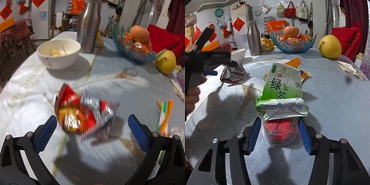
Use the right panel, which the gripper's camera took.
Give me the range from the camera to the pale tablecloth seen at 344,99.
Answer:
15.6 centimetres
Depth to the crushed green tea carton seen at 283,90, please.
Answer:
12.3 centimetres
Which one is closer to the lens, the point at 232,129 or the point at 221,36, in this image?
Answer:
The point at 232,129
From the camera, how far is the point at 323,103?
Answer:
15.7 centimetres
From where this photo was taken, how far away is the point at 261,150?
Answer:
10.1 centimetres
